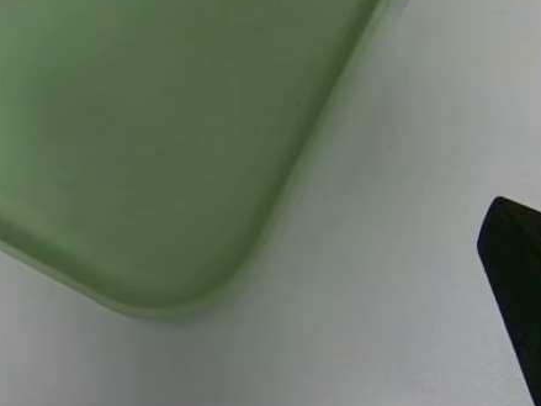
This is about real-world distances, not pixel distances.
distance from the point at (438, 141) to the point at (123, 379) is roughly 12 cm
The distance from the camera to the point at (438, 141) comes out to 24 cm.
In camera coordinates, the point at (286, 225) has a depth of 24 cm.
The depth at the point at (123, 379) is 24 cm.
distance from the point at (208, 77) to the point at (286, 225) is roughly 5 cm
